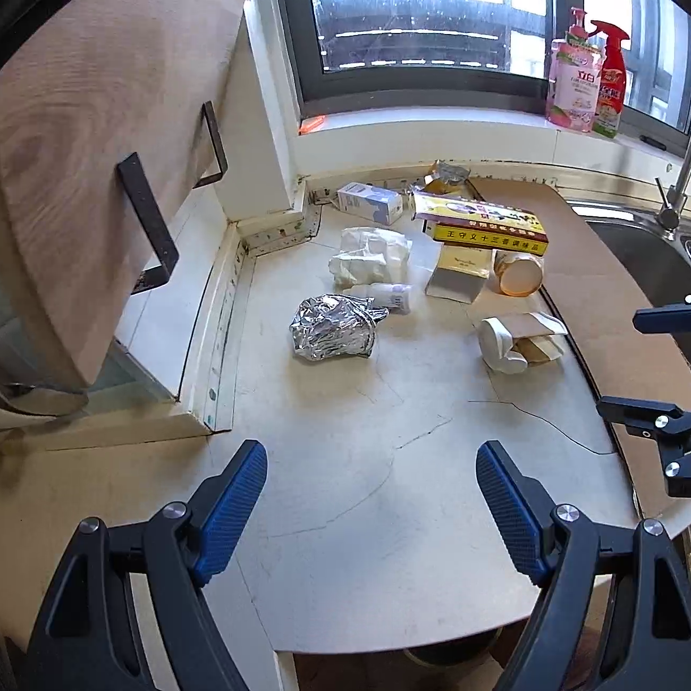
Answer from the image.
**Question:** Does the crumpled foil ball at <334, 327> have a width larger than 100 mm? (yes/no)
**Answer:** no

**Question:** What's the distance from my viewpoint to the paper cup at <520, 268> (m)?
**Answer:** ~0.292 m

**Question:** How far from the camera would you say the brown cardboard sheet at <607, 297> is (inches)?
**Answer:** ~11.9 in

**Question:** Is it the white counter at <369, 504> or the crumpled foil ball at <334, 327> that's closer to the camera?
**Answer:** the white counter

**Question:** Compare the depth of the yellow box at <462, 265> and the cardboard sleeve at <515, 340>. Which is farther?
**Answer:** the yellow box

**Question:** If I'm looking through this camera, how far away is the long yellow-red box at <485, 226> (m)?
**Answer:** ~0.287 m

